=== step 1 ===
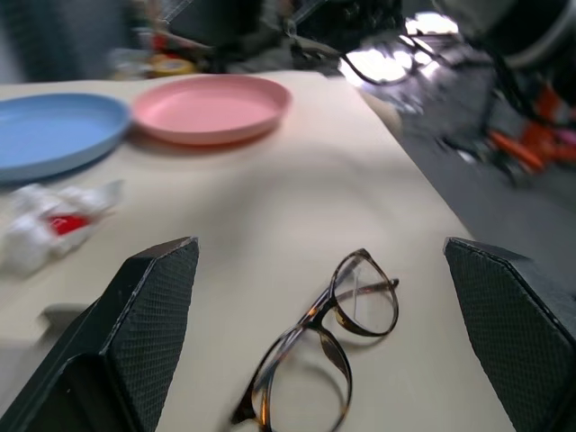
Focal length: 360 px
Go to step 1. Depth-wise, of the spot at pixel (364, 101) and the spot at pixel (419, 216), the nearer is the spot at pixel (419, 216).
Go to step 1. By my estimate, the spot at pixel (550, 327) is 6 cm from the camera.
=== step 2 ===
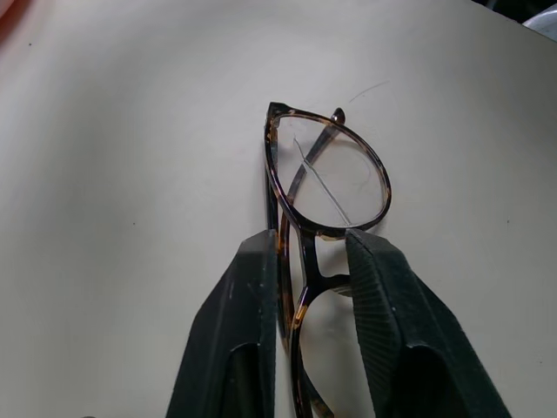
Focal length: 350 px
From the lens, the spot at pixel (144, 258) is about 13 cm away.
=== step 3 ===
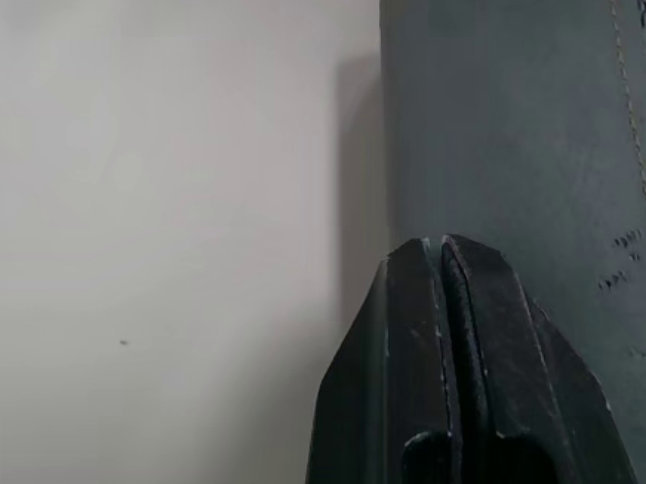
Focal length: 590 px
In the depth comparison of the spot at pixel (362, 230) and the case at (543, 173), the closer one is the case at (543, 173).
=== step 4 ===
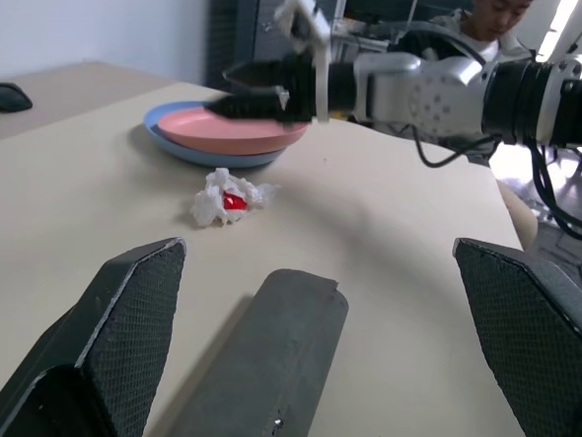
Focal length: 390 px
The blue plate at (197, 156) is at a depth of 45 cm.
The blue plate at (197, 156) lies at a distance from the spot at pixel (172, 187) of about 6 cm.
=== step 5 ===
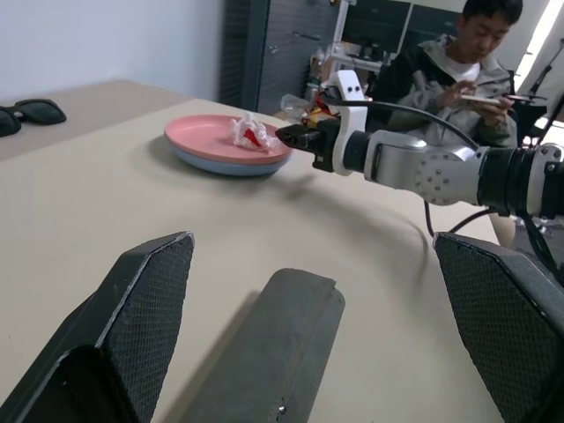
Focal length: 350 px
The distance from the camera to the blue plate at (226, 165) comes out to 46 cm.
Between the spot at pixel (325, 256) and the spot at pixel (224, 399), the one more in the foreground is the spot at pixel (224, 399).
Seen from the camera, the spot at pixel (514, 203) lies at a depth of 31 cm.
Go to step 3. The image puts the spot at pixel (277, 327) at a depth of 13 cm.
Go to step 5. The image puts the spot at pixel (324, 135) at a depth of 43 cm.
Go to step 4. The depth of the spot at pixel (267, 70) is 37 cm.
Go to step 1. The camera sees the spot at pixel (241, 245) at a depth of 25 cm.
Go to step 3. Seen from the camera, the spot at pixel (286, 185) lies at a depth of 14 cm.
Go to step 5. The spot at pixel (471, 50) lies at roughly 108 cm from the camera.
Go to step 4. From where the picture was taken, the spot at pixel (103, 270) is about 7 cm away.
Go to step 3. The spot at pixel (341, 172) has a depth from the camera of 14 cm.
